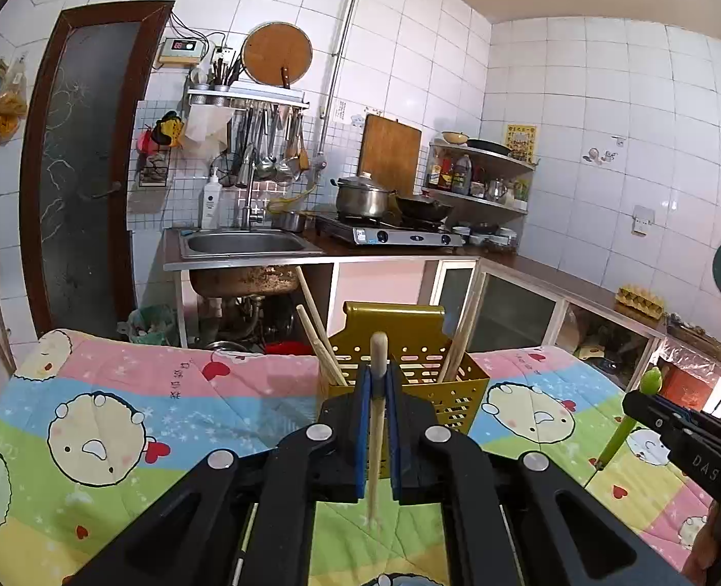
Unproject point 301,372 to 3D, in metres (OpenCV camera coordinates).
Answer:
(-0.084, 0.113, 0.437)

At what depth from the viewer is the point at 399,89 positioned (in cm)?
165.1

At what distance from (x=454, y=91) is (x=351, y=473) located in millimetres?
2449

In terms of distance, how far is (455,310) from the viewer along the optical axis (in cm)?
174.1

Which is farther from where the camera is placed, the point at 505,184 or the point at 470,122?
the point at 470,122

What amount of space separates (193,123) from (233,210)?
18.81 inches

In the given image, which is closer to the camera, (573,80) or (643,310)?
(643,310)

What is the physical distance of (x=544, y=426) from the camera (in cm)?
37.1

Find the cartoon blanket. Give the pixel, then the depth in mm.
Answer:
[122,430], 258 mm

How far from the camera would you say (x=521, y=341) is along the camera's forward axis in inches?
59.16

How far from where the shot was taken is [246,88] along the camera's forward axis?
1.159m

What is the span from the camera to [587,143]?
4.836ft

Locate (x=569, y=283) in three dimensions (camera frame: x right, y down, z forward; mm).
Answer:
(1141, -55, 1461)

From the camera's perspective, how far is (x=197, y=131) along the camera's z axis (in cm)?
103.3

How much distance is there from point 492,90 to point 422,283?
1776 millimetres

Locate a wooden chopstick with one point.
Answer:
[376,430]

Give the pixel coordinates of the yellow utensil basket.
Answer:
(429, 378)

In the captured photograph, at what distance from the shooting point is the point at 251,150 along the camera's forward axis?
114.5 cm

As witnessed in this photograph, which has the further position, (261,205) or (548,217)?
(548,217)

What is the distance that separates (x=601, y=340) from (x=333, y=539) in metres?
1.699
